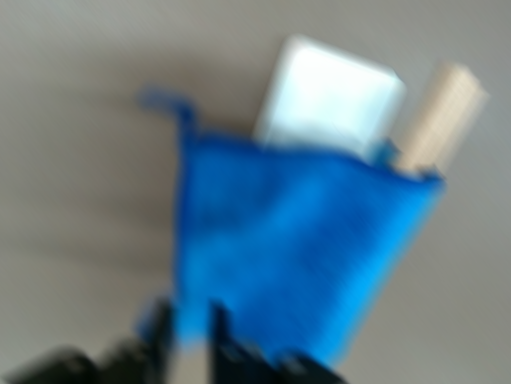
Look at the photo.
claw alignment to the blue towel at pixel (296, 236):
6.2 cm right, 3.5 cm up
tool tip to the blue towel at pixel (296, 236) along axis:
6.9 cm
